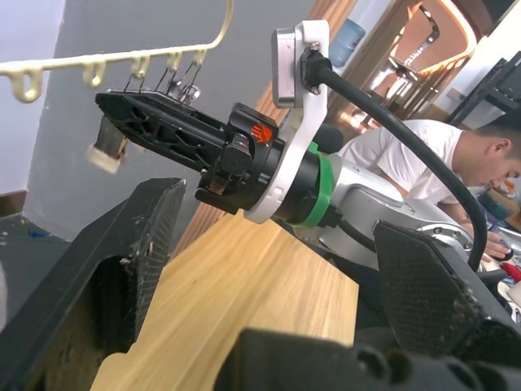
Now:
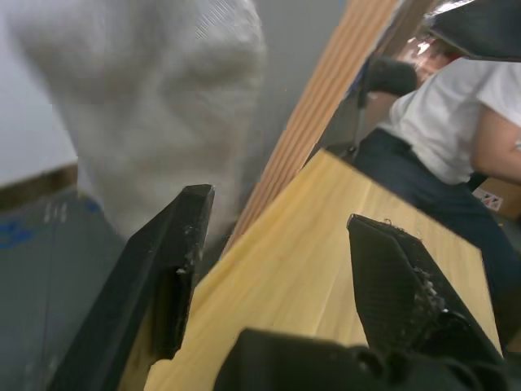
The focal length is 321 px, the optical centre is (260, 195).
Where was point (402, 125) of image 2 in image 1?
hidden
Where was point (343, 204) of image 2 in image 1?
[252, 245]
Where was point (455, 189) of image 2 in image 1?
hidden
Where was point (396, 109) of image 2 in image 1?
hidden
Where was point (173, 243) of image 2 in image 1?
on the gripper
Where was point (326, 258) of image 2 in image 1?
[229, 286]
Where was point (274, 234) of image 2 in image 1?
[193, 265]
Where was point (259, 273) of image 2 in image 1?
[176, 294]
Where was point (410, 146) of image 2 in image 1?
hidden
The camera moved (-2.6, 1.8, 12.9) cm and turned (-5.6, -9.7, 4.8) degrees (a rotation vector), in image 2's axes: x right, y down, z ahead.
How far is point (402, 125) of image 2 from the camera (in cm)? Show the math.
In image 1: hidden, so can't triangulate
Depth ≈ 100.5 cm
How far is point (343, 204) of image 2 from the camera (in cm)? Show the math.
In image 1: (252, 245)
Lens distortion: small
Corrected for the turn = (252, 245) rotated by (5.6, 9.7, -4.8) degrees = (309, 212)
Parallax in x = 309 - 343 = -34 px
Pixels from centre = 309 - 260 = 49 px
Depth = (focal length × move right - pixels from centre × move ahead) / parallax = (321 × (-2.6) - 49 × 12.9) / (-34) = (-834.6 - 632.1) / (-34) = -1466.7 / (-34) = 43.1 cm
